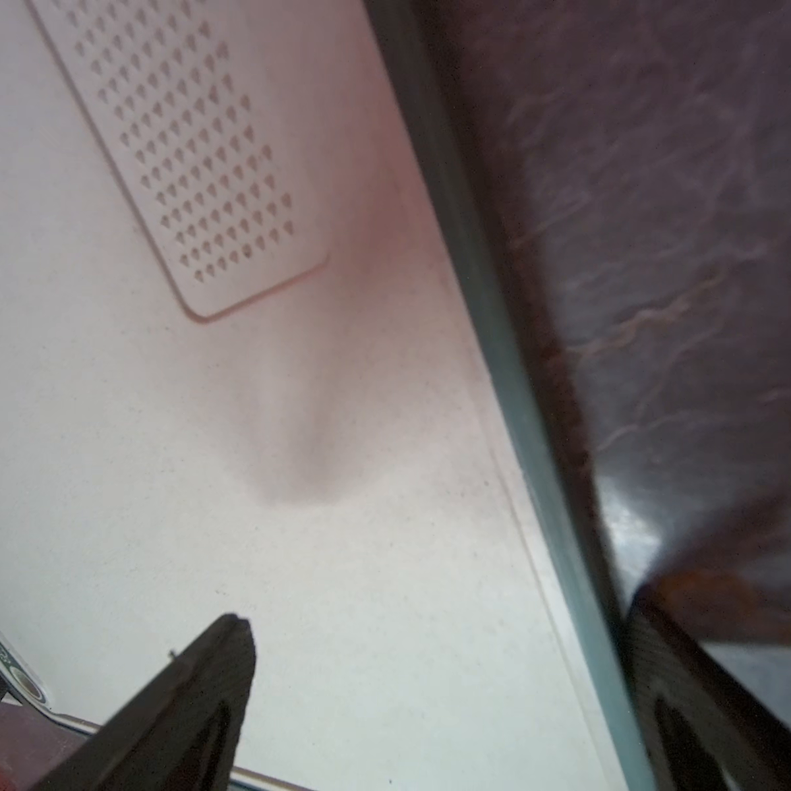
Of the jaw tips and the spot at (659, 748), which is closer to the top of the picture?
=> the jaw tips
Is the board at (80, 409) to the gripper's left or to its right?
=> left
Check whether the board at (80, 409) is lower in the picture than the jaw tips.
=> no
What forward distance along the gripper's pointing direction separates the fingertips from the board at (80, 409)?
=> about 4.6cm
